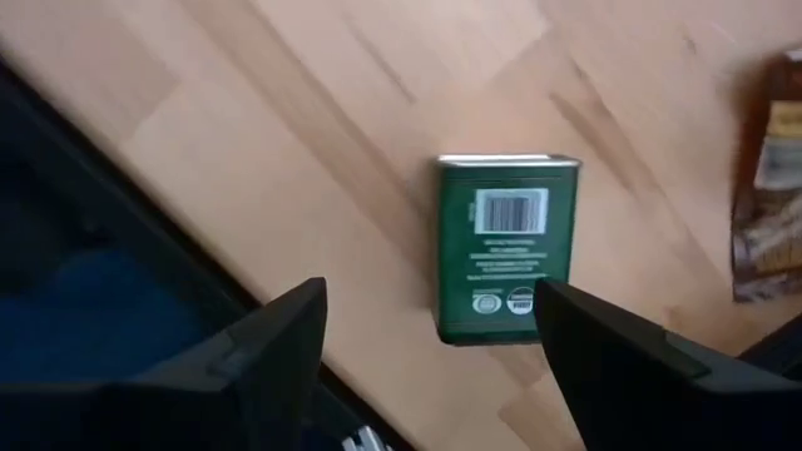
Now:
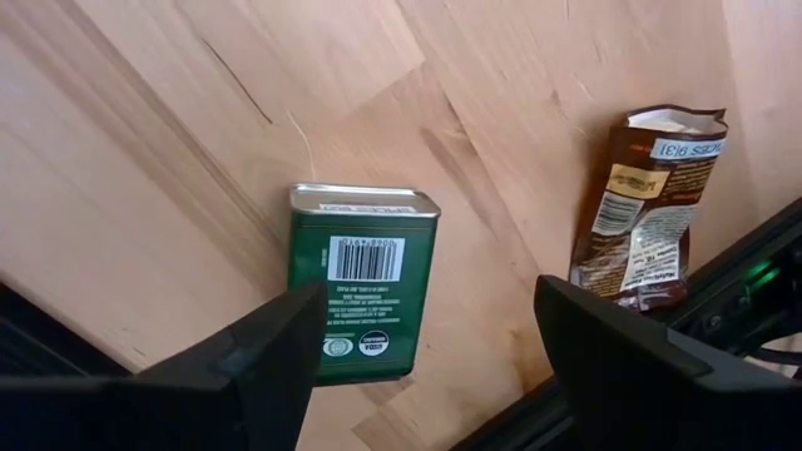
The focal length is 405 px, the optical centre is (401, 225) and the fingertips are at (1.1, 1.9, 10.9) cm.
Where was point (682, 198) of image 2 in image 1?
out of view
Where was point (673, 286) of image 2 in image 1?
out of view
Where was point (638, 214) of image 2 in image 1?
out of view
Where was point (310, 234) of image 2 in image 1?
[457, 188]
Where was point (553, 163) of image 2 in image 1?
[696, 116]
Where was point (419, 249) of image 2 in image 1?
[562, 199]
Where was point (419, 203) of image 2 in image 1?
[557, 160]
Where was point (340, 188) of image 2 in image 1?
[479, 156]
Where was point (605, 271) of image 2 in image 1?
[782, 235]
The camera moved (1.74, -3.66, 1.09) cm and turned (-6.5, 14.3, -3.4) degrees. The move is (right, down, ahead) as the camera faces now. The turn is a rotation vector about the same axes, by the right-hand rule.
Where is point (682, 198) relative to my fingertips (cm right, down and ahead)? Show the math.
In image 1: out of view, so can't triangulate
Depth ~ 19.9 cm
Right of the camera = (x - centre x) * depth / focal length = (682 - 401) * 19.9 / 405 = 13.8 cm
Down from the camera = (y - centre y) * depth / focal length = (198 - 225) * 19.9 / 405 = -1.3 cm
Offset = (right, down, depth) - fingertips = (13.8, -1.3, 19.9) - (1.1, 1.9, 10.9) = (12.7, -3.2, 9.0) cm
Between the fingers? no
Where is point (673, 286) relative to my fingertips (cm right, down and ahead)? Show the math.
In image 1: out of view, so can't triangulate
Depth ~ 23.1 cm
Right of the camera ~ 15.7 cm
Down from the camera ~ 3.5 cm
Offset = (right, down, depth) - fingertips = (15.7, 3.5, 23.1) - (1.1, 1.9, 10.9) = (14.6, 1.6, 12.2) cm
Between the fingers? no
